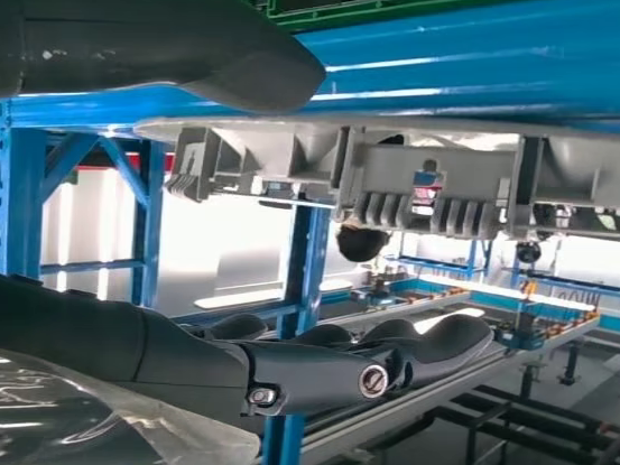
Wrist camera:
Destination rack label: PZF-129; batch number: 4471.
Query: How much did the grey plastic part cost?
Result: Can't tell from the photo.
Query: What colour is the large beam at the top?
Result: Blue.
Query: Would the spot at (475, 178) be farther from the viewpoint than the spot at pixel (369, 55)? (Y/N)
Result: N
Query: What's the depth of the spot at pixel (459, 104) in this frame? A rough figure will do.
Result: approximately 20 centimetres
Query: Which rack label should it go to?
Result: It should go to the rack labelled PZF-129.
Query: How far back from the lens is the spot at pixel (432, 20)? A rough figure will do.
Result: approximately 21 centimetres
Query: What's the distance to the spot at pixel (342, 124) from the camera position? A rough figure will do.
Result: approximately 20 centimetres
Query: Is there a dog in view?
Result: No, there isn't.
